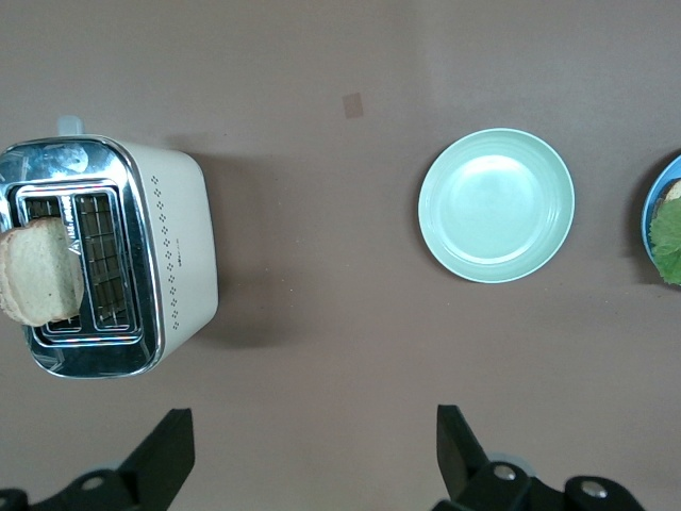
Question: Could you check whether the slice is right or left of the gripper in this image?
Answer: Left.

Question: Is the gripper to the left or right of the toaster in the image?
Answer: Right.

Question: Should the gripper move down or up in the image to stay away from the slice?
Answer: Down.

Question: Advancing 4.5 inches: do the gripper fingertips stop short of the slice?
Answer: Yes.

